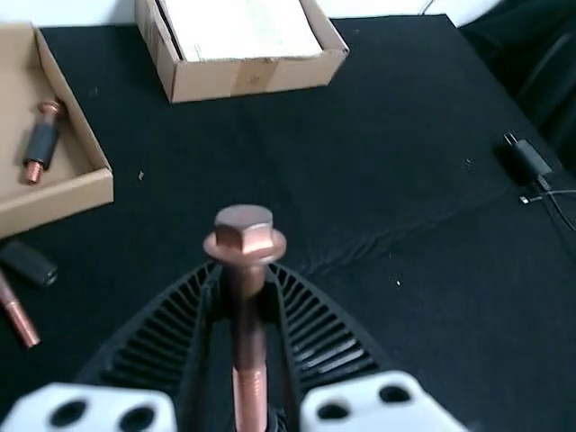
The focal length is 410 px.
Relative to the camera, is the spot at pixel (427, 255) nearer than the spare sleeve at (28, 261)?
No.
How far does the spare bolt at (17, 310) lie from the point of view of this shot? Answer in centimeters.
24.4
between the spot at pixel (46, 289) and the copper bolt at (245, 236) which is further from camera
spot at pixel (46, 289)
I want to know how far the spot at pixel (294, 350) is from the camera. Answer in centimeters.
8.9
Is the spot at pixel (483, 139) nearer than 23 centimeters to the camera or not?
No.
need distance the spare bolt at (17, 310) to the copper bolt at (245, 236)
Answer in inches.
8.2
